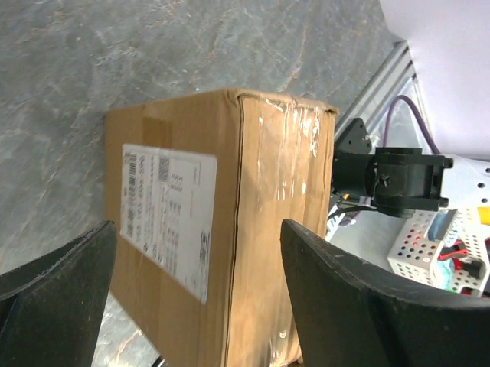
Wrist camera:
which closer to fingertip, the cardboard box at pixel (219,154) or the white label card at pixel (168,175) the cardboard box
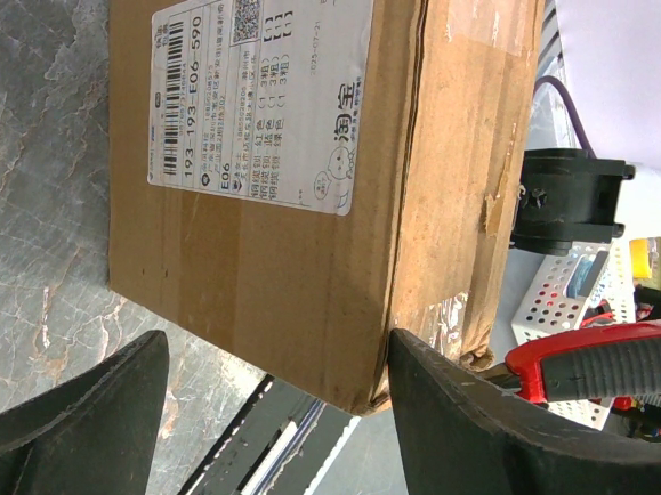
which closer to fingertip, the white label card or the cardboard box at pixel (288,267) the cardboard box
